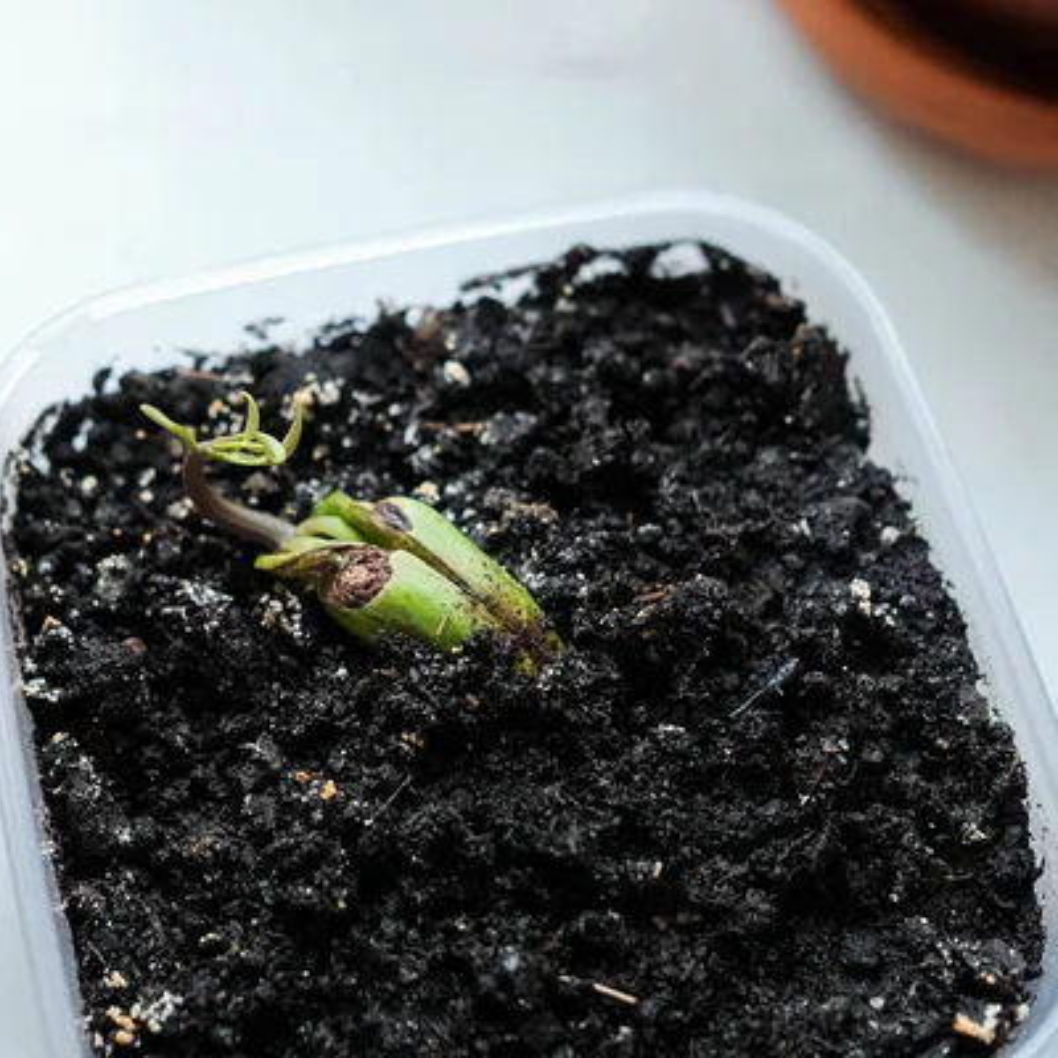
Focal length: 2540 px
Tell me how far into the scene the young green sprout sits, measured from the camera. The depth is 25.7 centimeters.
